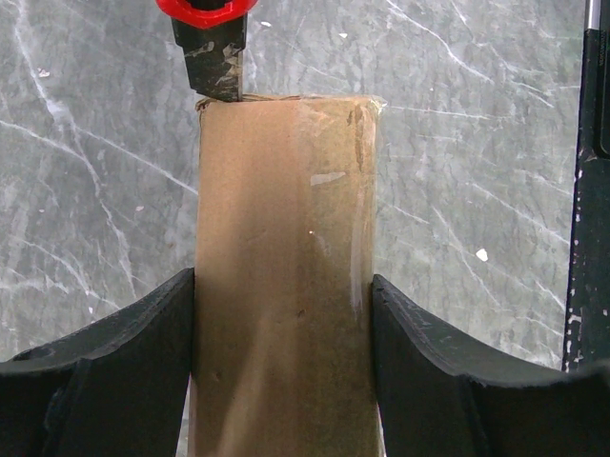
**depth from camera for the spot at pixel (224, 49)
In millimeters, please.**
About 126 mm

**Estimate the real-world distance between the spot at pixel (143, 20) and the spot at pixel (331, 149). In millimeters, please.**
About 296 mm

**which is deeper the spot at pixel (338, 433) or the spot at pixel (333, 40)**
The spot at pixel (333, 40)

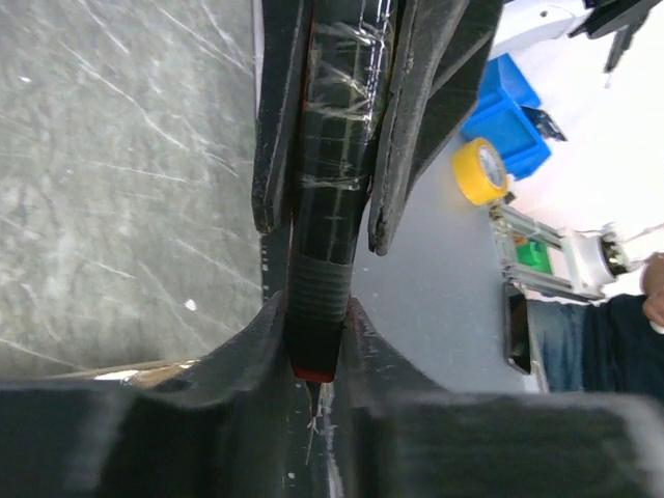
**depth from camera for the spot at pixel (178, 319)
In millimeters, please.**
About 372 mm

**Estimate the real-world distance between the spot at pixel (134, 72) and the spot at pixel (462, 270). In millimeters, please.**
About 519 mm

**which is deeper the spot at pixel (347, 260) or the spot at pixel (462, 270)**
The spot at pixel (462, 270)

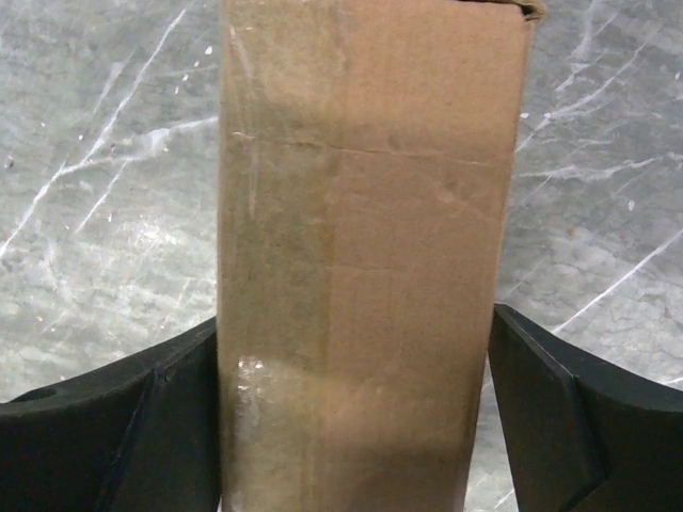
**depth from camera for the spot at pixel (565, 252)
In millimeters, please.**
About 271 mm

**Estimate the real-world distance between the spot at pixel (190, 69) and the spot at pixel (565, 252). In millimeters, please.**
About 247 mm

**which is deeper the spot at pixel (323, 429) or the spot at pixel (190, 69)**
The spot at pixel (190, 69)

